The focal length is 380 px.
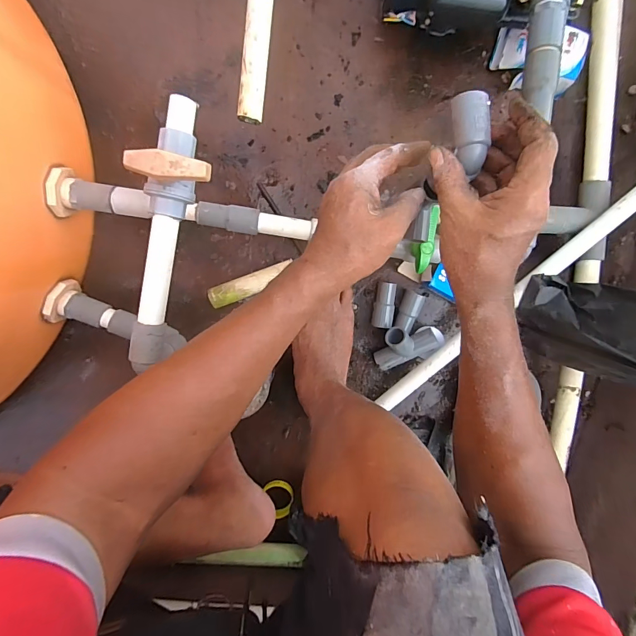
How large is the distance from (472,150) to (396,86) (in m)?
0.351

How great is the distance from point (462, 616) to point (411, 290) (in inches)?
19.19

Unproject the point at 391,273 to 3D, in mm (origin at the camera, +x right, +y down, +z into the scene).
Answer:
(121, -75, 615)

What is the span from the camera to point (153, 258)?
0.420 meters

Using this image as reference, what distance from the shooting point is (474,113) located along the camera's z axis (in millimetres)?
298

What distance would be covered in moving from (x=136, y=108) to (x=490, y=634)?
696mm

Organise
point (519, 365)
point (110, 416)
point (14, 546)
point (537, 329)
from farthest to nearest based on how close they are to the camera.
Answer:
point (537, 329), point (519, 365), point (110, 416), point (14, 546)

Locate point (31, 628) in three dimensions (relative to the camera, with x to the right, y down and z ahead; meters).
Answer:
(-0.133, 0.145, 0.199)

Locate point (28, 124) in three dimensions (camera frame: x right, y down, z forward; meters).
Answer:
(-0.332, -0.226, 0.457)

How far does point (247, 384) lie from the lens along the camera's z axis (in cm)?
31.4

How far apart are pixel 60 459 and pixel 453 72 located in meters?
0.687

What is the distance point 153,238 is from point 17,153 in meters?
0.200

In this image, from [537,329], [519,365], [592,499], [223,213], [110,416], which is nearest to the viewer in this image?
[110,416]

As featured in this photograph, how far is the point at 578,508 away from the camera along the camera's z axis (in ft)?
2.092

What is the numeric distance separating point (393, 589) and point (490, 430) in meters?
0.179

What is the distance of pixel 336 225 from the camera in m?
0.318

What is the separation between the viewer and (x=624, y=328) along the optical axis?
0.475 m

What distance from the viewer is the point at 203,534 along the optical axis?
0.525m

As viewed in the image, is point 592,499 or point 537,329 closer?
point 537,329

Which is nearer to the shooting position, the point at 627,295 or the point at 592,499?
the point at 627,295

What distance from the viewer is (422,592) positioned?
7.01 inches

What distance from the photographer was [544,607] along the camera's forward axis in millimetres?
261
